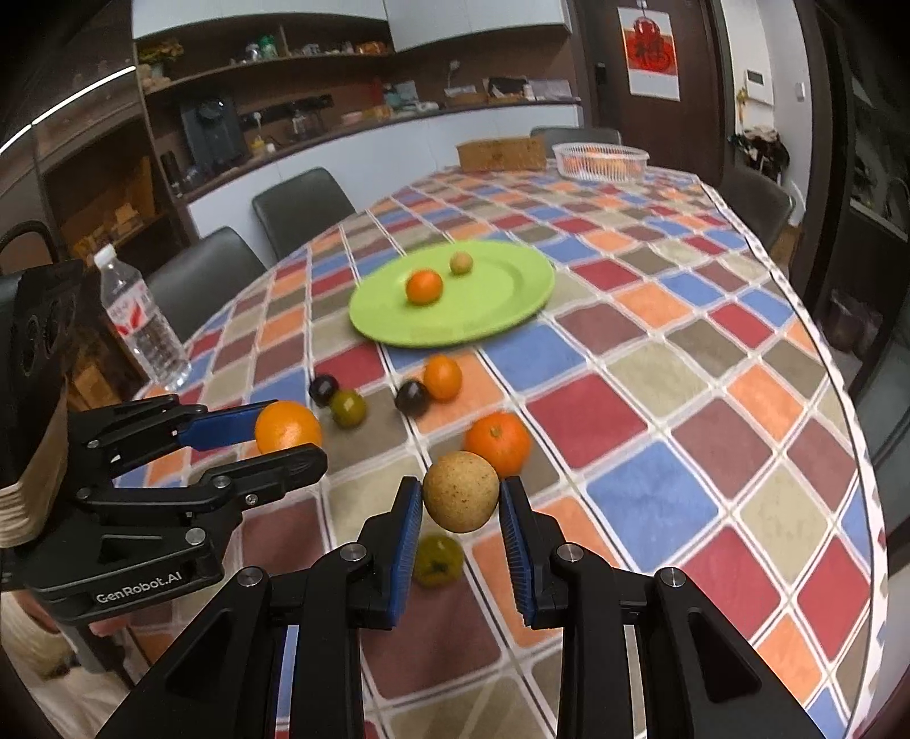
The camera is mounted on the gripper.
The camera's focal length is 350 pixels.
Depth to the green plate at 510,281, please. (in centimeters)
36.2 cm
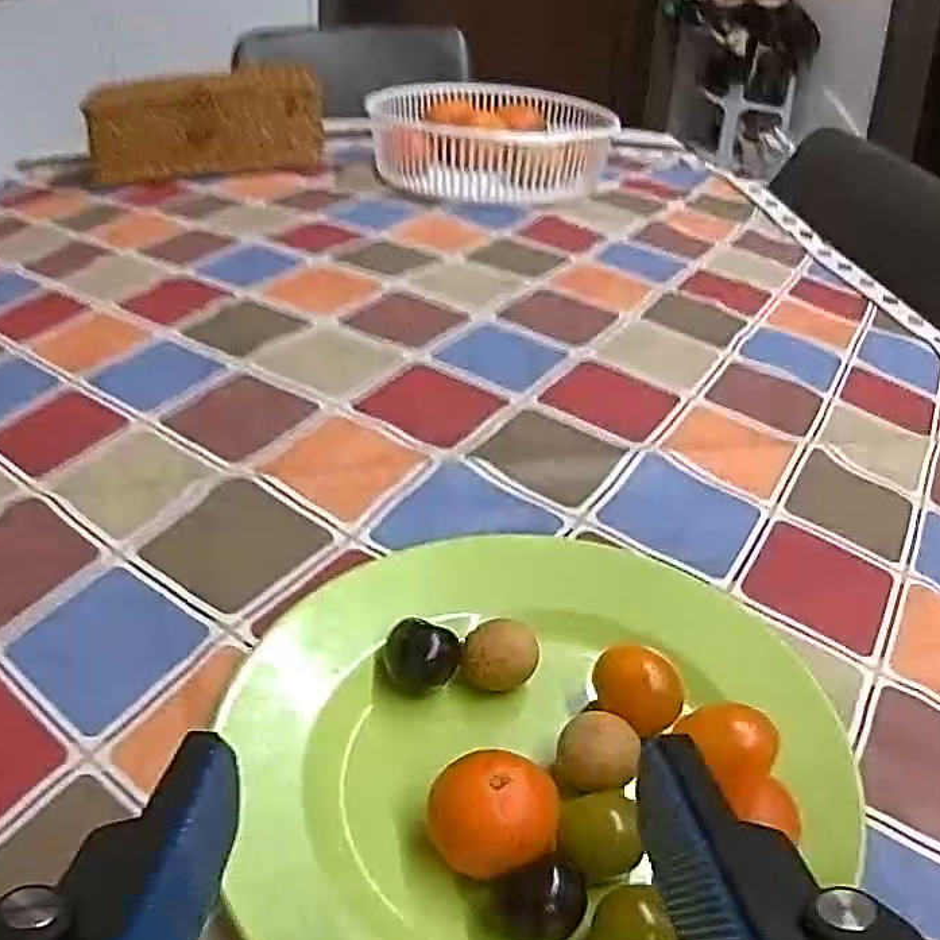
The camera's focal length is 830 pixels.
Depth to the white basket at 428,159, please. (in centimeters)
73.3 cm
